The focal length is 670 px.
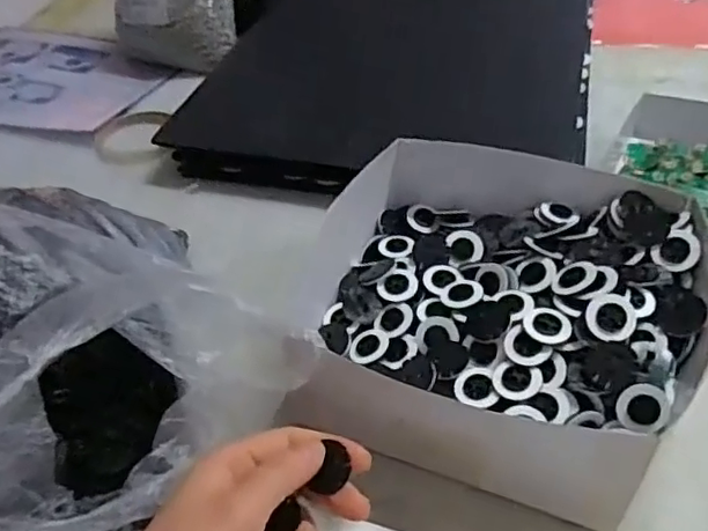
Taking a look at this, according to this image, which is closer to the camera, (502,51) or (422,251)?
(422,251)

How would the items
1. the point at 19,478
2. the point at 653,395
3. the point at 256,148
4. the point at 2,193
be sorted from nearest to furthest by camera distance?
the point at 19,478
the point at 653,395
the point at 2,193
the point at 256,148

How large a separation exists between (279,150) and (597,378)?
371 millimetres

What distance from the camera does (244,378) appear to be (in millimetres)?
393

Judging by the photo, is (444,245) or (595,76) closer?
(444,245)

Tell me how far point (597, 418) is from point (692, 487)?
0.264ft

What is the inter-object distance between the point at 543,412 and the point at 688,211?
0.554ft

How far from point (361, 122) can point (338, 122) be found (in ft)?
0.07

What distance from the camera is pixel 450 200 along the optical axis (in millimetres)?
515

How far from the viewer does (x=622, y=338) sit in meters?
0.38

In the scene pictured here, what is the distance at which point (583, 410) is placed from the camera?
0.37 metres

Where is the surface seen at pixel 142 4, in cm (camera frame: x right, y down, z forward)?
(-22.7, -28.0, 72.4)

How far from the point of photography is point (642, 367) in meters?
0.37

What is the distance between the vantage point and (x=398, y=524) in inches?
15.06

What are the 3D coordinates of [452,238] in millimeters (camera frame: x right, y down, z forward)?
(68, -18, 469)

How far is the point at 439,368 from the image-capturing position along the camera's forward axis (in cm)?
40.1

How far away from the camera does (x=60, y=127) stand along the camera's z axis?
2.226 ft

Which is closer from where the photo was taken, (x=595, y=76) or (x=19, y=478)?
(x=19, y=478)

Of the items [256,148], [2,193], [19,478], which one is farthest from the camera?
[256,148]

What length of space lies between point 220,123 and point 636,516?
0.47 meters

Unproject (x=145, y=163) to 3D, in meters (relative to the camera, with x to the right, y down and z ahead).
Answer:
(-0.197, -0.095, 0.629)

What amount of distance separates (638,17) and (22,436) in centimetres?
79.1

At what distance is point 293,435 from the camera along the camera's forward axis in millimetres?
342
